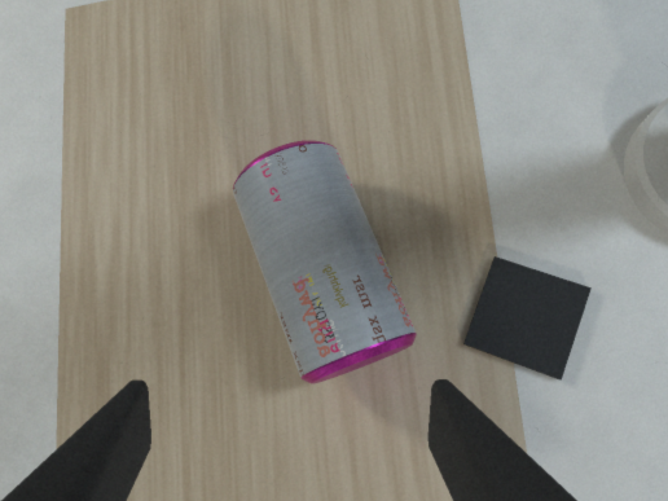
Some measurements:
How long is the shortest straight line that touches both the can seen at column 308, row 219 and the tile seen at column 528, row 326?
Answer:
approx. 3.3 cm
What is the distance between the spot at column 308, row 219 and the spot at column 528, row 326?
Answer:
approx. 13.9 cm
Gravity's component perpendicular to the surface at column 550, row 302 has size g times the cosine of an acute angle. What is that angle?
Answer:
approx. 0 degrees
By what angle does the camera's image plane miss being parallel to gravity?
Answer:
approx. 75 degrees
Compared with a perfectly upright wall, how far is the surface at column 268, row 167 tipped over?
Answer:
approx. 81 degrees
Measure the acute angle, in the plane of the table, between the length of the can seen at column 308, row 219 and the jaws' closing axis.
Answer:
approx. 69 degrees
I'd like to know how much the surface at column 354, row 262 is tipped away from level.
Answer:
approx. 32 degrees
